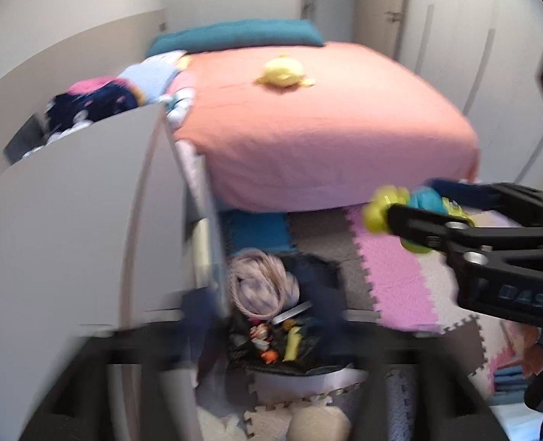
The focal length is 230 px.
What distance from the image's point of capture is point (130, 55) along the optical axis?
1.020 meters

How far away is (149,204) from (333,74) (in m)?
1.246

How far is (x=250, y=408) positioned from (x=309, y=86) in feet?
4.445

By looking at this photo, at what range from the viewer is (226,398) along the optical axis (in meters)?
0.641

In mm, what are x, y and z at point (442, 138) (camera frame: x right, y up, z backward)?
(805, 378, -830)

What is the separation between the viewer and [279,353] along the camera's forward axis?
2.381 feet

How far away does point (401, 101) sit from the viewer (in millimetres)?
925

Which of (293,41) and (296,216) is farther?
(293,41)

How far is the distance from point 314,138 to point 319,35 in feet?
4.713

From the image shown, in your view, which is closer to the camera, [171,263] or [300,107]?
[171,263]

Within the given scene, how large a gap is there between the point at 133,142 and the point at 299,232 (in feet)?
2.842

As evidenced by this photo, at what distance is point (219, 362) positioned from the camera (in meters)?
0.724

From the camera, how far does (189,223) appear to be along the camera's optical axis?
556mm

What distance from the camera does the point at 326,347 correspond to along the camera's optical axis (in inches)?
2.57

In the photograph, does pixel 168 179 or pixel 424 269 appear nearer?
pixel 168 179

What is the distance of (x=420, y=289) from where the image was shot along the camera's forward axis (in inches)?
34.08

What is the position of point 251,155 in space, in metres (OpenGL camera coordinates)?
(-0.067, 0.219, -0.771)
